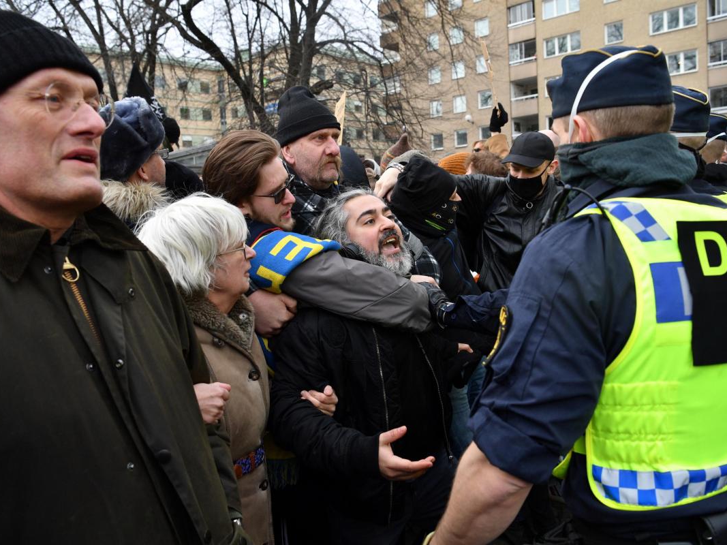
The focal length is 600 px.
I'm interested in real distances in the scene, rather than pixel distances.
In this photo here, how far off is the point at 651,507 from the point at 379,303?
1.21 meters

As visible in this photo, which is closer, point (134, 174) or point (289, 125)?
point (134, 174)

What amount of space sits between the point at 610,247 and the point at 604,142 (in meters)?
0.32

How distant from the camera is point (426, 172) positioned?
3.39 meters

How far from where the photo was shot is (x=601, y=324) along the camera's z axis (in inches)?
56.9

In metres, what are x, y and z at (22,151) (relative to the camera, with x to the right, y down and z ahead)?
(-0.74, -0.26, 1.33)

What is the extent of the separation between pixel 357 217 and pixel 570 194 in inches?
53.6

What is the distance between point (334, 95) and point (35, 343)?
1450 centimetres

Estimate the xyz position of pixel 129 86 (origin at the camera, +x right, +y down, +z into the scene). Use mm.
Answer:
(-1655, -1317, 4304)

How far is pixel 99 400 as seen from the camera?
134cm

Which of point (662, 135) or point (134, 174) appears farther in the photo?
point (134, 174)

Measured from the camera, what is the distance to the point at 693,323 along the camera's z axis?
4.68 feet

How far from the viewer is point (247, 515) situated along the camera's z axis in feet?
7.20

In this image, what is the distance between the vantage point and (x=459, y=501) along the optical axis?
1531 millimetres

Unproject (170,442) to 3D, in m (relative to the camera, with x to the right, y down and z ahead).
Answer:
(-0.46, 0.40, 1.44)

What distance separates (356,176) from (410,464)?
97.1 inches

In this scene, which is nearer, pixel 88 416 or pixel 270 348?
pixel 88 416

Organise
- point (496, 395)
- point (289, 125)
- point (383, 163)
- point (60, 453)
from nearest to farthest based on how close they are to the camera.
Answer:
point (60, 453)
point (496, 395)
point (289, 125)
point (383, 163)

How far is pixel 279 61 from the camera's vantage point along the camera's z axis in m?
14.6

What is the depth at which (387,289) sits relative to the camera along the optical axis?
242cm

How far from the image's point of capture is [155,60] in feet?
44.7

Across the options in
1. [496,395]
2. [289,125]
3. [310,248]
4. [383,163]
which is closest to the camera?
[496,395]

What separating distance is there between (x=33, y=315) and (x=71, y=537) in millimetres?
464
